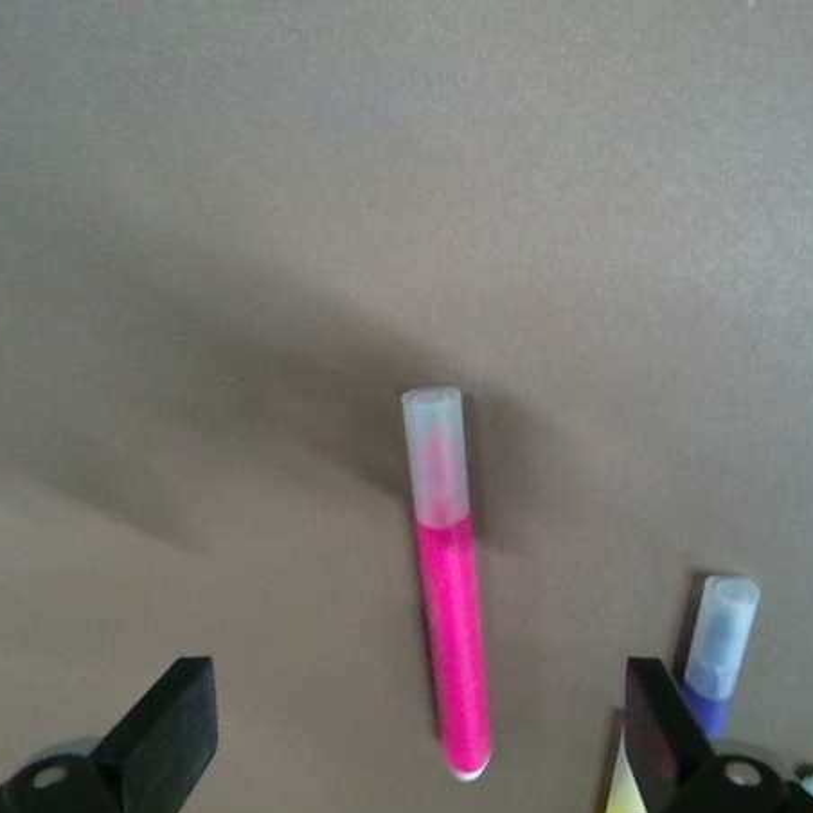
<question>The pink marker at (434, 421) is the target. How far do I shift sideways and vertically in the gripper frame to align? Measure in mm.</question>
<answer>right 2 mm and up 65 mm</answer>
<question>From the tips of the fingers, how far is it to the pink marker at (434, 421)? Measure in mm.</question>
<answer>69 mm</answer>
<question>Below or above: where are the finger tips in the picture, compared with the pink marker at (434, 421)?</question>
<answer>below</answer>
